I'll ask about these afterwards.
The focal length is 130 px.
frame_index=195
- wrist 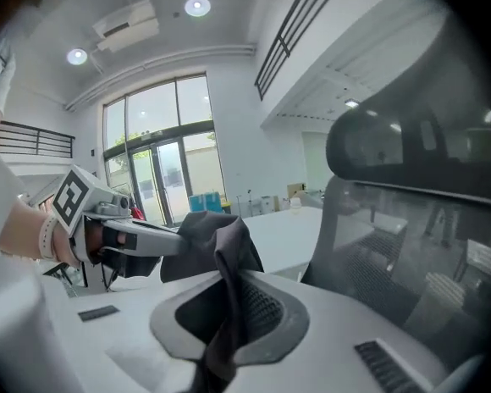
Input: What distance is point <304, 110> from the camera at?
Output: About 2.81 meters
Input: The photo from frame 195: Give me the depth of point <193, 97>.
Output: About 2.84 meters
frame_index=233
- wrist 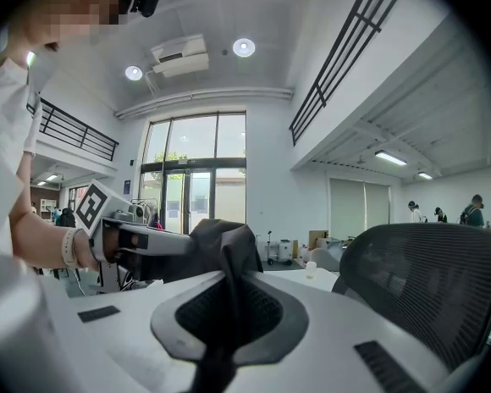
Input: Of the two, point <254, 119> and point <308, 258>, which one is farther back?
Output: Point <254, 119>
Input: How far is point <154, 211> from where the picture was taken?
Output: About 3.00 meters
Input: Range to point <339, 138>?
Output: About 2.03 meters
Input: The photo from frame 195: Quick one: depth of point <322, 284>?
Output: About 0.27 meters
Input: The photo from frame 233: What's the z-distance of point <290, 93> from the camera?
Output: About 3.25 meters
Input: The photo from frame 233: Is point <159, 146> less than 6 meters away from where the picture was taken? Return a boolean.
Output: True
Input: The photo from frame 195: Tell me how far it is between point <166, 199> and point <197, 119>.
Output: About 2.25 meters
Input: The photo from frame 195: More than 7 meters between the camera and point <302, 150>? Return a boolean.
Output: False
